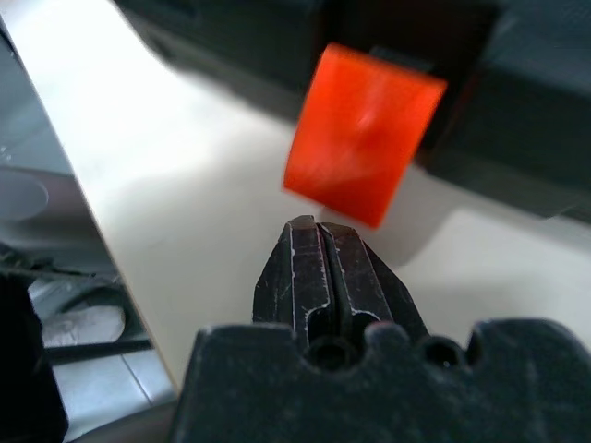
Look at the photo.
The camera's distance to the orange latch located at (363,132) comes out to 0.077 m.
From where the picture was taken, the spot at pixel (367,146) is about 0.077 m away.
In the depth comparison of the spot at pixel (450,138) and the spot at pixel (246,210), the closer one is the spot at pixel (450,138).
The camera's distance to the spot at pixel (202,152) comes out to 0.131 m.
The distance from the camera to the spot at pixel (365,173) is 0.079 m.
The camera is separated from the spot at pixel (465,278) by 0.101 m.
